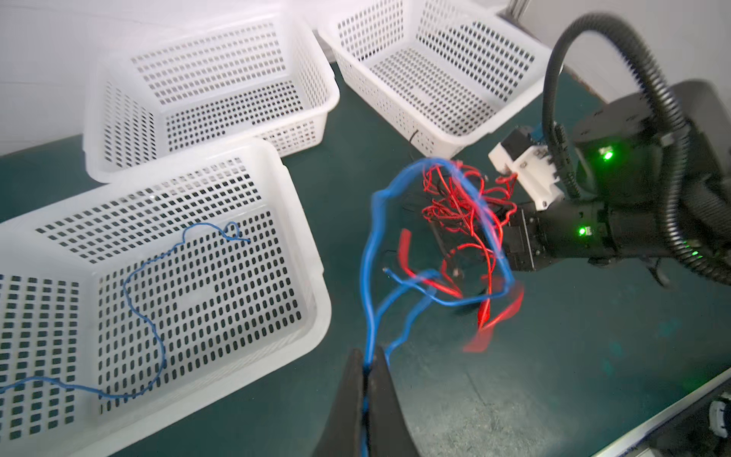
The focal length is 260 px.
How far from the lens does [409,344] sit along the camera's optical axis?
33.5 centimetres

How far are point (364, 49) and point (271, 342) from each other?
0.533 m

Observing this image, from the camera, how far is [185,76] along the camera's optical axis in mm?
480

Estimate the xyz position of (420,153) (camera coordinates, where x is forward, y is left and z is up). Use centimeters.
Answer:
(45.8, -10.8, 11.1)

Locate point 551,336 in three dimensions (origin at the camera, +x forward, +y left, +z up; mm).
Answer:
(336, -251, -144)

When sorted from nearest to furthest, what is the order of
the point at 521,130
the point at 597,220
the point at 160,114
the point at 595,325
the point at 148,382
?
1. the point at 597,220
2. the point at 521,130
3. the point at 148,382
4. the point at 595,325
5. the point at 160,114

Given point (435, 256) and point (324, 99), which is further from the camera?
point (324, 99)

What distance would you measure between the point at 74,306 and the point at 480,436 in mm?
535

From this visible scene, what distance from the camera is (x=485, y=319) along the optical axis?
342mm

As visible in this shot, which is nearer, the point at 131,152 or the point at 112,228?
the point at 112,228

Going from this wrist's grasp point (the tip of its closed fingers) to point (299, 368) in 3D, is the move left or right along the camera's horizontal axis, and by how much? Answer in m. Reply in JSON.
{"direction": "left", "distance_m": 0.077}

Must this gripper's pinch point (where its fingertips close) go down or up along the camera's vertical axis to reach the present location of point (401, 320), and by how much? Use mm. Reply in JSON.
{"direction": "down", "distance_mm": 77}

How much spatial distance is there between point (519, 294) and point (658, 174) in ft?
0.732

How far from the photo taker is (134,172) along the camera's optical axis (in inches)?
12.60

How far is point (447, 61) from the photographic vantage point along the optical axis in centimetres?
53.8

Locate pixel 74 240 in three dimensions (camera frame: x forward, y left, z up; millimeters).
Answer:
(333, 372, -27)

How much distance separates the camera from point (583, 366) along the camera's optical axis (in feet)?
1.054

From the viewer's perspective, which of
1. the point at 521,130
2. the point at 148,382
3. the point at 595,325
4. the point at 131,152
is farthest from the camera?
the point at 131,152

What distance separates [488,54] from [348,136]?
0.979ft

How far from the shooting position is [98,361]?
1.063ft

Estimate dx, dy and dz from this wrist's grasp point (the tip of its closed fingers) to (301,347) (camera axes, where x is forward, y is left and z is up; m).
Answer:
(0.145, 0.055, -0.060)

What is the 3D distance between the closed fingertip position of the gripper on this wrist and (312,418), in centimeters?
27.5

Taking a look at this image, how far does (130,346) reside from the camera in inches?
13.01

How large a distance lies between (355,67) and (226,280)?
0.358 m

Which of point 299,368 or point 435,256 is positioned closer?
point 299,368

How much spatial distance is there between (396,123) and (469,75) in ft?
0.668

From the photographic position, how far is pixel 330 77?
0.394 meters
